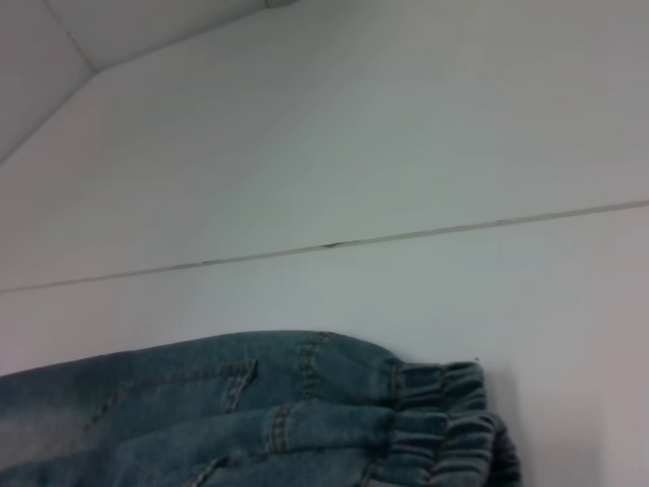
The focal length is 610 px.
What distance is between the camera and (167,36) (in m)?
1.05

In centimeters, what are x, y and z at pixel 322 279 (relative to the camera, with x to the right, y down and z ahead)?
(-0.5, 2.3, 40.7)

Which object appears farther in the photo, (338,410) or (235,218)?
(235,218)

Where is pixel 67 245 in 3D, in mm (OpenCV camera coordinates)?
(-271, 0, 639)

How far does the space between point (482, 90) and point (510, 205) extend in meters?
0.16

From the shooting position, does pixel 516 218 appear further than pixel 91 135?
No

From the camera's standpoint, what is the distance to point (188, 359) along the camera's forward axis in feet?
1.27

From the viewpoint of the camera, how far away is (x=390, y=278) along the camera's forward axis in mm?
378

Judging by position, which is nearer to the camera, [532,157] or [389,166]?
[532,157]

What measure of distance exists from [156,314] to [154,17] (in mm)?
731

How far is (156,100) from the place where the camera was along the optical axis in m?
0.89

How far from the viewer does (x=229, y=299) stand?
437 mm

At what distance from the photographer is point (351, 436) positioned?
0.26 meters

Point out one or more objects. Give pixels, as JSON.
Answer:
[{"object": "waist", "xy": [446, 407]}]

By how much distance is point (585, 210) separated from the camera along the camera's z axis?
349 millimetres

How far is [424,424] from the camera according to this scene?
241 millimetres

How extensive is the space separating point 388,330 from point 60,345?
29.1 cm

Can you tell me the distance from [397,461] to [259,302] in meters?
0.20
